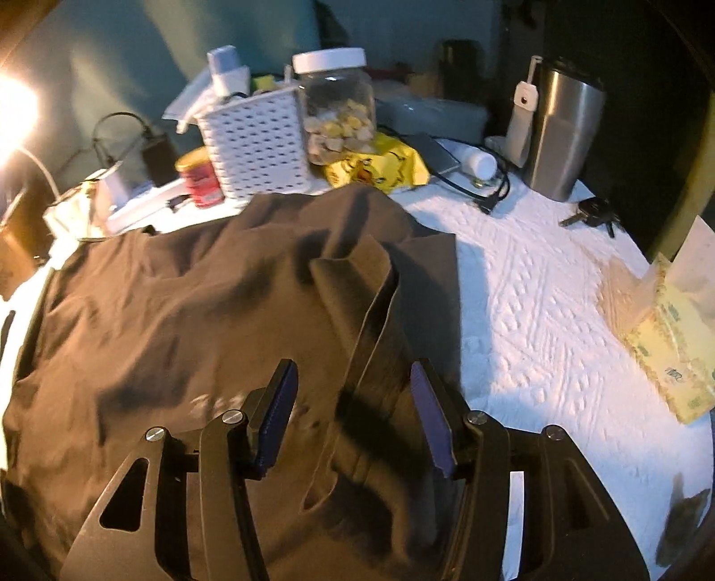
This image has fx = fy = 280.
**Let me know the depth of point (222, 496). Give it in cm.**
4.3

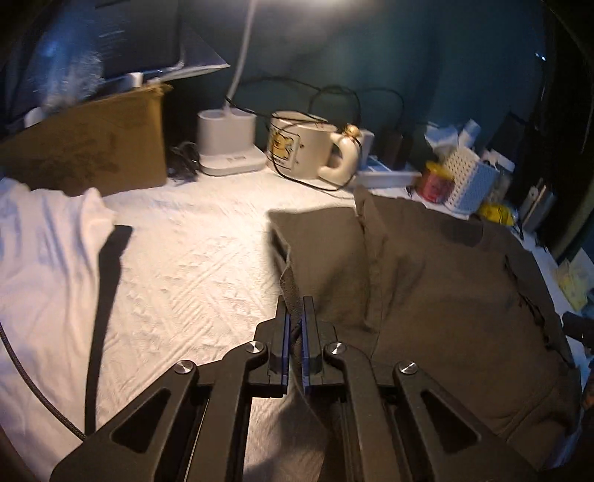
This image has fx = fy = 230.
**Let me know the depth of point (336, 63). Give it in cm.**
25.6

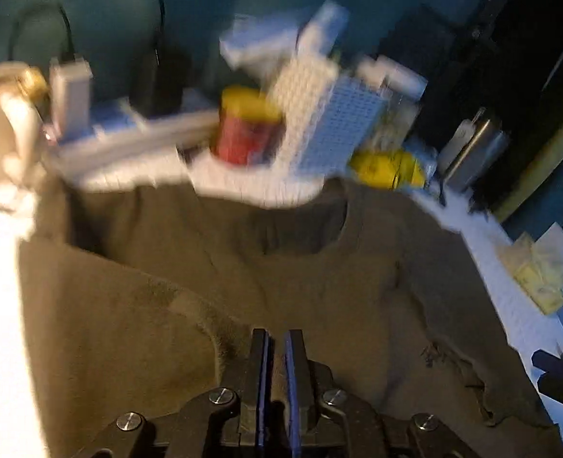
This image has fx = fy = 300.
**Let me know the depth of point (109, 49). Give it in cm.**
18.3

